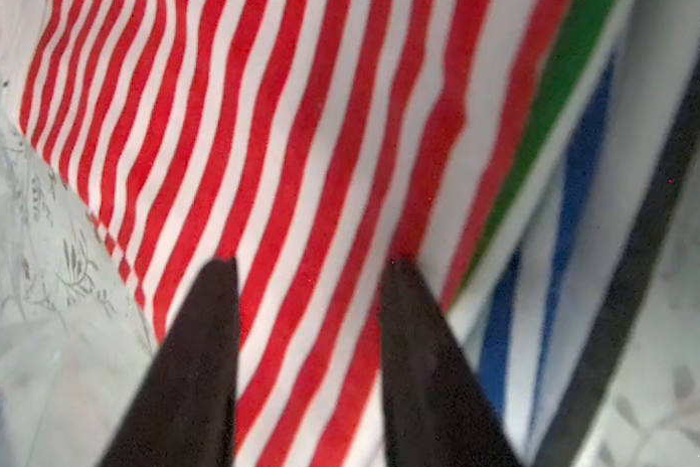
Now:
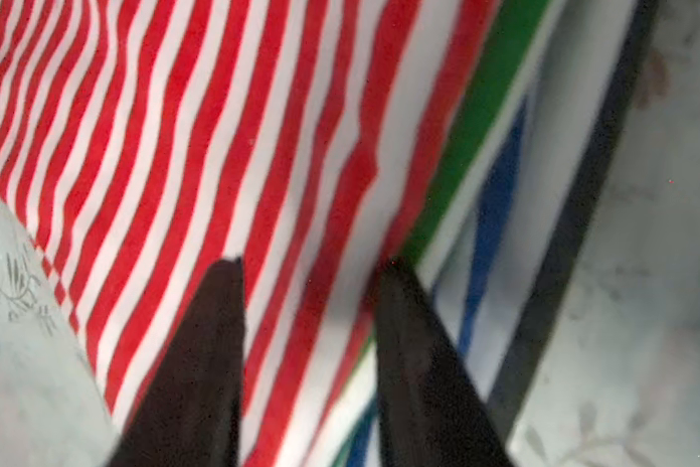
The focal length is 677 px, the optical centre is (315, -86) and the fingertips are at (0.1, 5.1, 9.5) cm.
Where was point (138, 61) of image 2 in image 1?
[198, 31]
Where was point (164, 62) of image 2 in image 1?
[225, 30]
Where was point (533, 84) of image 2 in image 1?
[625, 27]
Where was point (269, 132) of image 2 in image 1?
[339, 92]
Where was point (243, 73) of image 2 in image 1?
[310, 35]
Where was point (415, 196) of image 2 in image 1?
[507, 146]
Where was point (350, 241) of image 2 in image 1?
[440, 195]
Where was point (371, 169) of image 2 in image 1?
[460, 119]
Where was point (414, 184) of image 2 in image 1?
[507, 133]
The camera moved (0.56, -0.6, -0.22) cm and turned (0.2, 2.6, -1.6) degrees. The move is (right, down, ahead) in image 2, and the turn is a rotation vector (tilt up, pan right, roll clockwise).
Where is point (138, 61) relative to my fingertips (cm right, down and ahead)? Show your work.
Same point in image 1: (198, 31)
Lens distortion: small
With the camera's turn undone = (198, 31) rotated by (-0.2, -2.6, 1.6) degrees = (163, 31)
Parallax in y = 31 - 61 = -30 px
Pixels from centre = 31 - (-86) = 117 px
Depth = (focal length × move down - pixels from centre × move ahead) / parallax = (677 × (-0.6) - 117 × (-0.22)) / (-30) = (-406.2 - (-25.74)) / (-30) = -380.46 / (-30) = 12.7 cm
Right of the camera ≈ -3.3 cm
Down from the camera ≈ 2.6 cm
Offset = (right, down, depth) - fingertips = (-3.3, 2.6, 12.7) - (0.1, 5.1, 9.5) = (-3.4, -2.5, 3.2) cm
If I closed now, would that point be between the fingertips? no
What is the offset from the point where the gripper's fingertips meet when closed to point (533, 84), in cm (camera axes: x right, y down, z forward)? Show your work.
Same point in image 1: (625, 27)
Lens distortion: small
With the camera's turn undone = (625, 27) rotated by (-0.2, -2.6, 1.6) degrees = (586, 35)
Parallax in x = 586 - 533 = 53 px
Pixels from centre = 586 - 315 = 271 px
Depth = (focal length × move right - pixels from centre × move ahead) / parallax = (677 × 0.56 - 271 × (-0.22)) / 53 = (379.12 - (-59.62)) / 53 = 438.74 / 53 = 8.3 cm
Right of the camera ≈ 2.7 cm
Down from the camera ≈ 1.9 cm
Offset = (right, down, depth) - fingertips = (2.7, 1.9, 8.3) - (0.1, 5.1, 9.5) = (2.6, -3.2, -1.2) cm
If I closed now, would that point be between the fingertips? no
